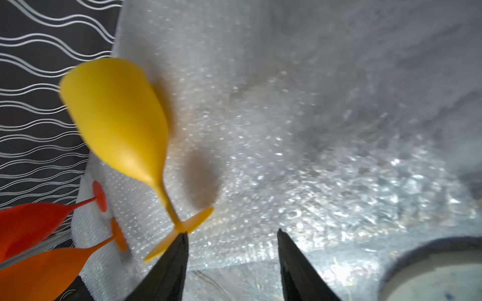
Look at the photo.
The left/right gap between the gripper fingers and the bubble wrap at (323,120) measures six centimetres to the right.
Projected onto the approach axis, the distance from the fingertips to the bubble wrap comes to five centimetres.
From the hand camera's perspective, the bubble wrap is offset from the gripper centerline by five centimetres up.
